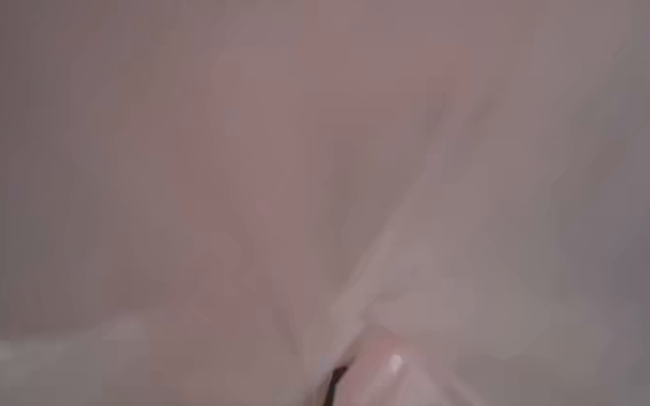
the depth at the surface at (412, 176)? No need to be exact. Say it as you would aloud. twenty centimetres
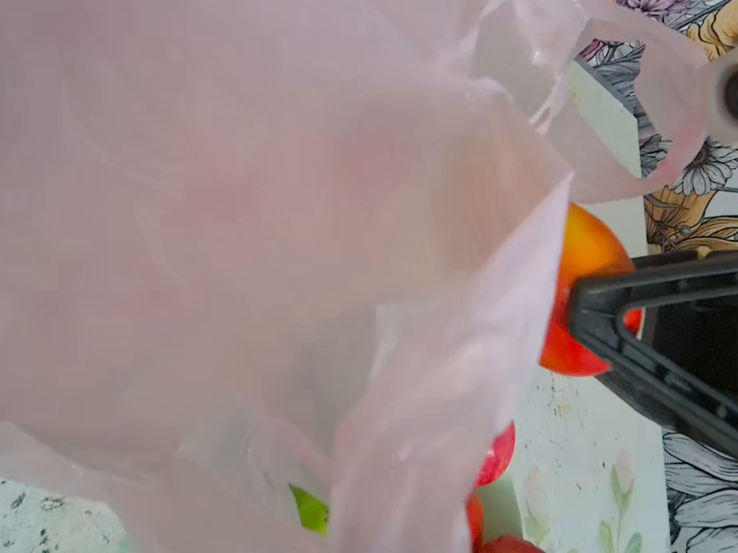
the depth at the surface at (672, 268)? No need to be exact. Say it as you would aloud. fifteen centimetres
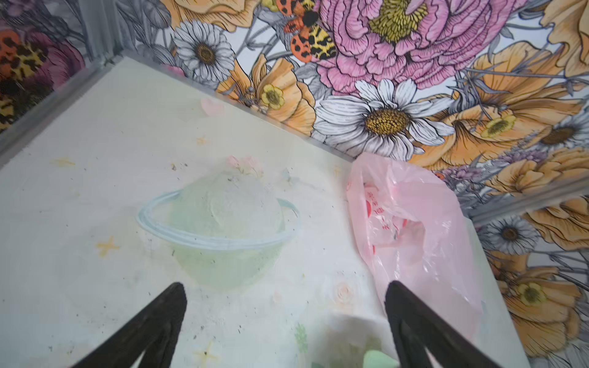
the depth at the surface at (261, 314)? No need to be exact. Say it as you would aloud. thirty-one centimetres
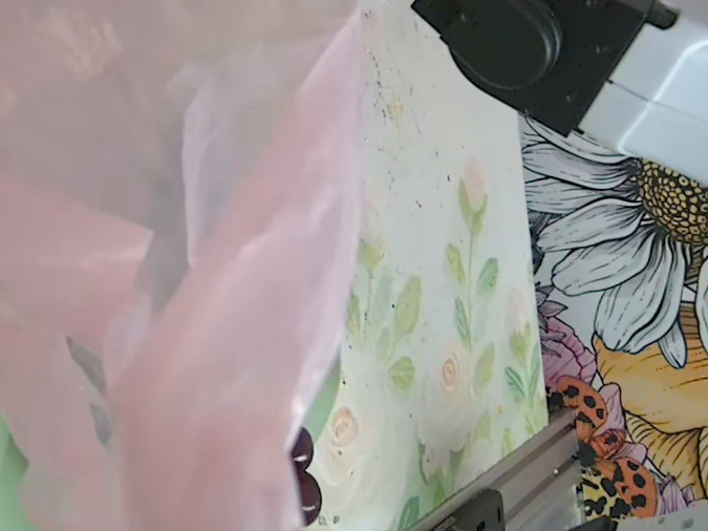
the depth at the surface at (512, 214)? No need to be exact. Say it as you would aloud. seventy-five centimetres
